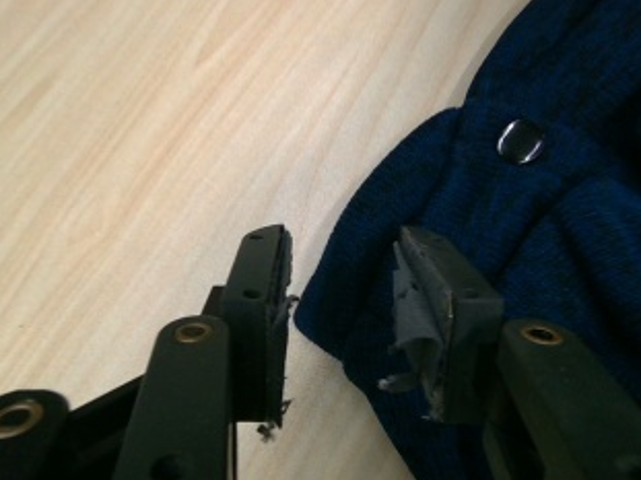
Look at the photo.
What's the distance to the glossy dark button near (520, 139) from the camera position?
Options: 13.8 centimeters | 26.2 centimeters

13.8 centimeters

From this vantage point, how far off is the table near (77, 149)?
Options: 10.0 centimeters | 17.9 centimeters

17.9 centimeters

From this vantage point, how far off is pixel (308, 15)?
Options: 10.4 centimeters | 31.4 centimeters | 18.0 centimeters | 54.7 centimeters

18.0 centimeters

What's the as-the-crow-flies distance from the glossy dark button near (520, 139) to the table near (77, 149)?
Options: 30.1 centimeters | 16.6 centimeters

16.6 centimeters

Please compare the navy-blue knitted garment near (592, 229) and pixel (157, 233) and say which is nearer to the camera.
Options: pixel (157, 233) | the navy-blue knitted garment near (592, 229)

the navy-blue knitted garment near (592, 229)

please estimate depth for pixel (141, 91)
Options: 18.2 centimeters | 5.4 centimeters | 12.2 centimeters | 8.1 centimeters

18.2 centimeters

